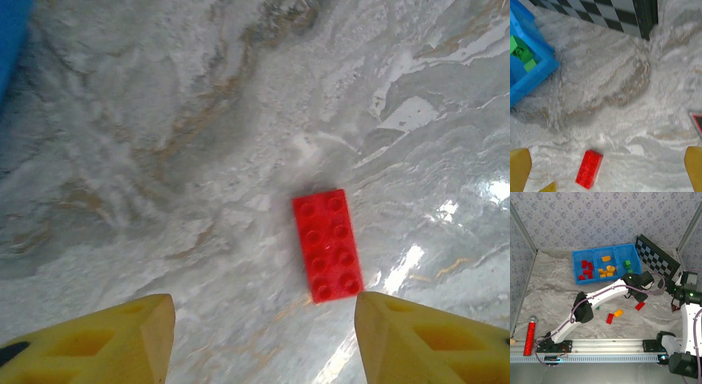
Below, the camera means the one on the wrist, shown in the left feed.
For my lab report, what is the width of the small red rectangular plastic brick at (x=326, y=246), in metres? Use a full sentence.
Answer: The estimated width of the small red rectangular plastic brick at (x=326, y=246) is 0.032 m.
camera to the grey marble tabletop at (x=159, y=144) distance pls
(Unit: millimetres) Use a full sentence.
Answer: Along the camera's viewing axis, the grey marble tabletop at (x=159, y=144) is 206 mm out.
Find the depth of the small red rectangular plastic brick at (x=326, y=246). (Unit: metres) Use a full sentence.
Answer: Along the camera's viewing axis, the small red rectangular plastic brick at (x=326, y=246) is 0.182 m out.
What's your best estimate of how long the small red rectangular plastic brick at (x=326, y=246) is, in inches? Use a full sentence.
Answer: Based on the photo, the length of the small red rectangular plastic brick at (x=326, y=246) is estimated at 2.5 in.
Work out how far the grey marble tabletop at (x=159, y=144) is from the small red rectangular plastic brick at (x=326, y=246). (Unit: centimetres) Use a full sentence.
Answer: The vector from the grey marble tabletop at (x=159, y=144) to the small red rectangular plastic brick at (x=326, y=246) has a length of 12.5 cm.
